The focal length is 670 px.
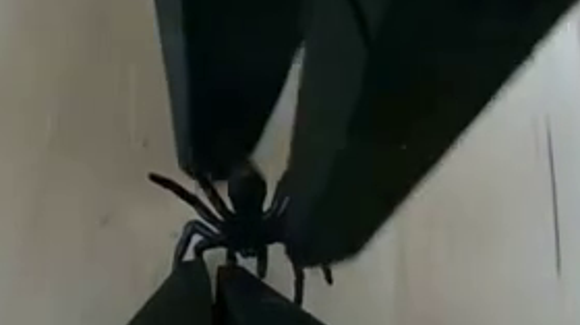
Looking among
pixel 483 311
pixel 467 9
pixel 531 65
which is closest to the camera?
pixel 467 9

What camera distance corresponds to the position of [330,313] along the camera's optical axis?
0.385 feet

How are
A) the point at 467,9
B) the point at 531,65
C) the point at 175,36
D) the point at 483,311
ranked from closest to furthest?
the point at 467,9, the point at 175,36, the point at 483,311, the point at 531,65

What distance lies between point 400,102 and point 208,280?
39 mm

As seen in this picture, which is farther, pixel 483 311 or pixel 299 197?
pixel 483 311

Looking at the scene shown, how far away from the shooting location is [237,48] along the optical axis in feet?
0.348

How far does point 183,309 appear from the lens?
85mm

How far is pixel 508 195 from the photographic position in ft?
0.476

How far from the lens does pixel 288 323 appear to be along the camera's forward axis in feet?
0.274

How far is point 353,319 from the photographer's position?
119 millimetres

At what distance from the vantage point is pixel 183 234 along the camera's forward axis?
11.3 cm

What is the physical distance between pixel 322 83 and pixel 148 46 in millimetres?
54

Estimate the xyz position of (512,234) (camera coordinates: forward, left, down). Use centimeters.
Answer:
(14.1, -4.2, 1.4)

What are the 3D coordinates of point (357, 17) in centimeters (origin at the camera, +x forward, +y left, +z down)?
(7.6, -0.7, -1.6)

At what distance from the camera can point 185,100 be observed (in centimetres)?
10.5

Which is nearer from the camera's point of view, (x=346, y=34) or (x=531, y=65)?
(x=346, y=34)

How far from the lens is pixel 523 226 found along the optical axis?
143 mm

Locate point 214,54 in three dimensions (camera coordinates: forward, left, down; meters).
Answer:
(0.104, 0.012, -0.017)

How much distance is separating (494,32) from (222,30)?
42mm

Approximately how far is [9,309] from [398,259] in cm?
7.0

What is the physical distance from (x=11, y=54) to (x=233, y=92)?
4.2cm

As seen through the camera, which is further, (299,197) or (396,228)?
(396,228)
